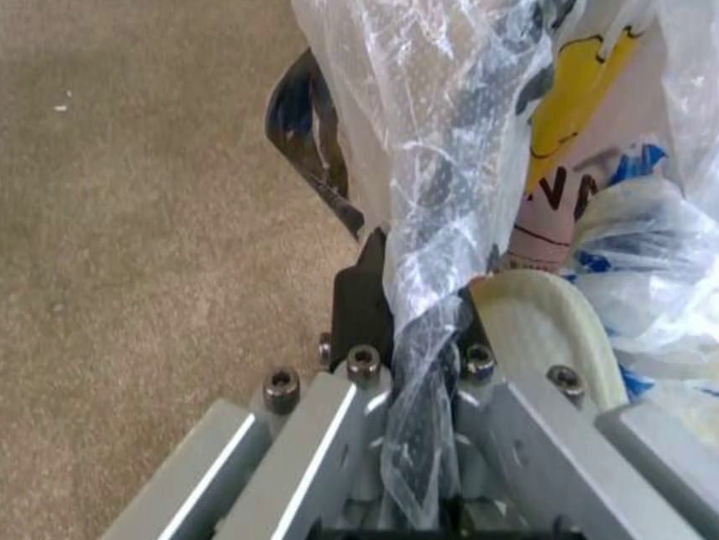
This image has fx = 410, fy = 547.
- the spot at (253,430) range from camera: 8 centimetres
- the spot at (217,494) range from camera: 7 centimetres
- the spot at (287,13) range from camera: 63 centimetres
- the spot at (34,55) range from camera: 50 centimetres
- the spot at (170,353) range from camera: 35 centimetres
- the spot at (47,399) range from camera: 31 centimetres
